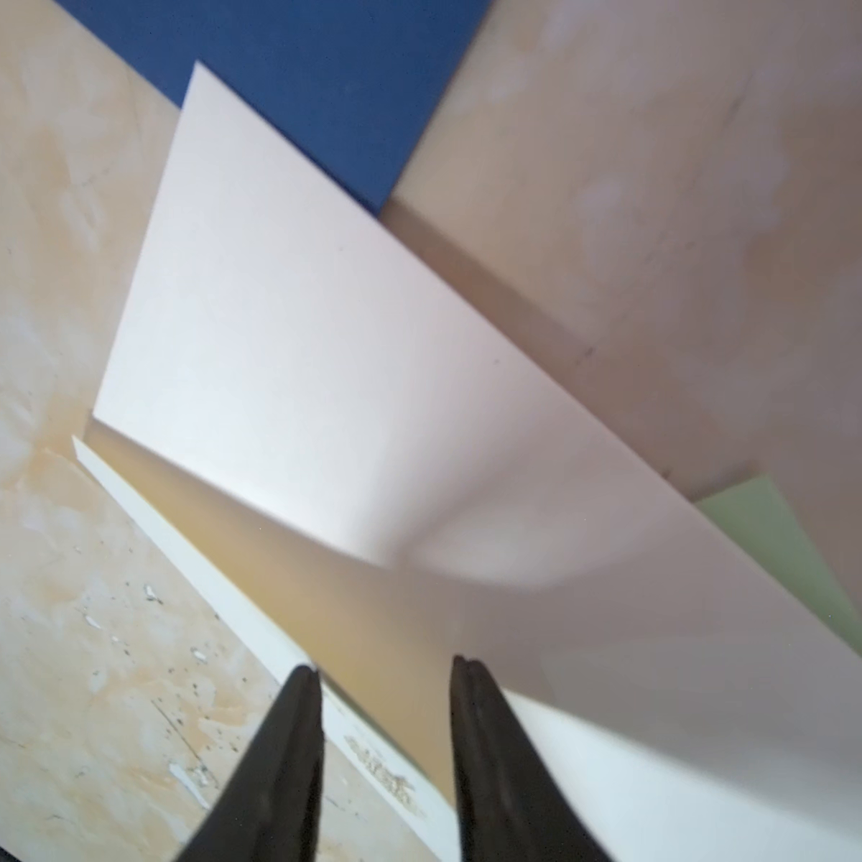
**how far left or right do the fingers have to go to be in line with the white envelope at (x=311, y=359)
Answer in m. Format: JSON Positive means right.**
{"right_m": -0.017}

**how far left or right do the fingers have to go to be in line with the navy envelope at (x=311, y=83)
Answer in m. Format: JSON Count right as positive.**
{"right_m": -0.014}

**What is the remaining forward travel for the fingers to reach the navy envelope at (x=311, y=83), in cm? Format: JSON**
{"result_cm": 4.0}

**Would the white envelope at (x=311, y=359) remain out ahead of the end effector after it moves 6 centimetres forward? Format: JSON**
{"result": false}

